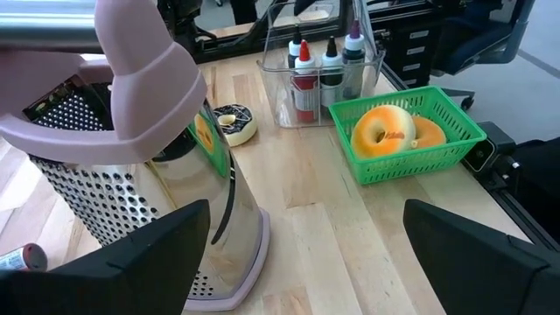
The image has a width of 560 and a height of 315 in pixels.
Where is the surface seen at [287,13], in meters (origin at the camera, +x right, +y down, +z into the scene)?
(0.010, -0.316, 0.607)

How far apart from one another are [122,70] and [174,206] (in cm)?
8.7

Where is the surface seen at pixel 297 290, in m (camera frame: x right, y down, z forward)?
(0.015, 0.126, 0.273)

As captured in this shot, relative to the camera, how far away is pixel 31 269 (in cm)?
29.6

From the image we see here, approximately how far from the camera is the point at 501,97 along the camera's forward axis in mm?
1690

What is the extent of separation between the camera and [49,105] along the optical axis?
18.4cm

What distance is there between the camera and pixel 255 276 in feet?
0.885

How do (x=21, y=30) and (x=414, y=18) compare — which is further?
(x=414, y=18)

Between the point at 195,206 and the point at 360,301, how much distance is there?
22.5 cm

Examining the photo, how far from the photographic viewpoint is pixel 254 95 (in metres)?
0.517

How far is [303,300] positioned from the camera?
0.875ft

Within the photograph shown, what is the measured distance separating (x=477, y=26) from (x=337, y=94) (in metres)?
1.228

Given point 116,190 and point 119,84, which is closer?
point 119,84

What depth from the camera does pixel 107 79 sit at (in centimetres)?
20.2

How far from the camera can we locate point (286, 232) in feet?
1.046

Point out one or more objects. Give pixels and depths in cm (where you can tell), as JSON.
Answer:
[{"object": "green mesh basket", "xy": [411, 139]}, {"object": "orange-glazed doughnut", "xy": [384, 131], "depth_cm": 34.6}]

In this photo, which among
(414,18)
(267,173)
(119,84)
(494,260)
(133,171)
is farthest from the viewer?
(414,18)

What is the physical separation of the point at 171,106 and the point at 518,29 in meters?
1.575
